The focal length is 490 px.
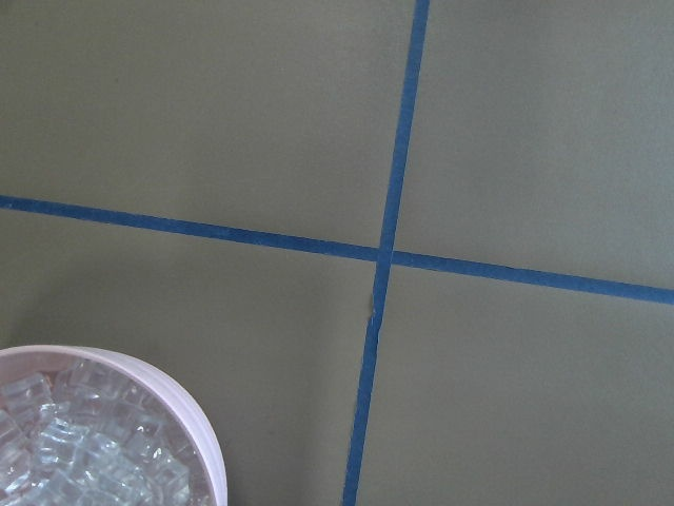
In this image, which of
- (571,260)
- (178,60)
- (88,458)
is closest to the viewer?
(88,458)

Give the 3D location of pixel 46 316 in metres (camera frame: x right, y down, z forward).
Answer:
(-0.221, 0.050, 0.369)

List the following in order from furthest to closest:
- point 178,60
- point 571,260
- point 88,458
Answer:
point 178,60, point 571,260, point 88,458

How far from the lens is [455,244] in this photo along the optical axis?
0.349 m

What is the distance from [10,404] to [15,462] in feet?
0.122

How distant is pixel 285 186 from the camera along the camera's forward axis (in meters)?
0.358

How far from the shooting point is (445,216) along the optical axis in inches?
13.77

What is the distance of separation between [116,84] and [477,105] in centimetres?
27.0

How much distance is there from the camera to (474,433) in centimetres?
34.6

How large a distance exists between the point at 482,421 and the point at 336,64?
0.911 ft

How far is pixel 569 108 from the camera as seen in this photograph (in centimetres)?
34.5

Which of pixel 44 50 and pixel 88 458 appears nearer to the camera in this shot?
pixel 88 458

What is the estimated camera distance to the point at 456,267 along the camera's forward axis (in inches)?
13.74

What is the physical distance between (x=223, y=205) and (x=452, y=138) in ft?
0.570

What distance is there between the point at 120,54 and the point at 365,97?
19.0cm

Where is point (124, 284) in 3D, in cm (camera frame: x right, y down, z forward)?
(-16.0, 2.5, 36.6)

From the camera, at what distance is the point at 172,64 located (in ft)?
1.201

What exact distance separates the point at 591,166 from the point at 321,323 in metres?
0.222

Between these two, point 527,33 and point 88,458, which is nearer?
point 88,458

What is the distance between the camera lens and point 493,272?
347 millimetres

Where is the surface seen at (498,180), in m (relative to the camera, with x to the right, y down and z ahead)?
(0.114, -0.050, 0.348)

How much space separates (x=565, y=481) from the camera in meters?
0.341
